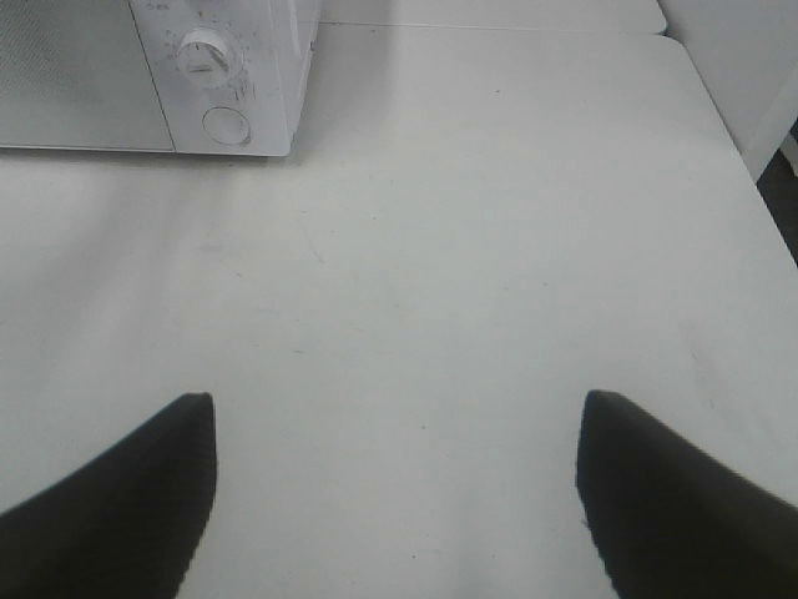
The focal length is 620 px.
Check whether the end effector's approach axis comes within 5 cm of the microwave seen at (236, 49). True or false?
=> False.
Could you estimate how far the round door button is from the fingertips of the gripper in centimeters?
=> 42.2
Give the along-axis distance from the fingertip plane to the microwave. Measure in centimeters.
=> 36.9
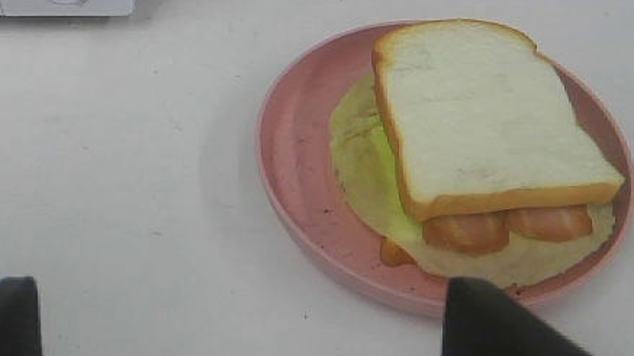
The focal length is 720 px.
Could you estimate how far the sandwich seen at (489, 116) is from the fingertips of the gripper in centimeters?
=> 31.3
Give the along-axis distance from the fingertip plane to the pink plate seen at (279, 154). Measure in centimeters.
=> 30.7
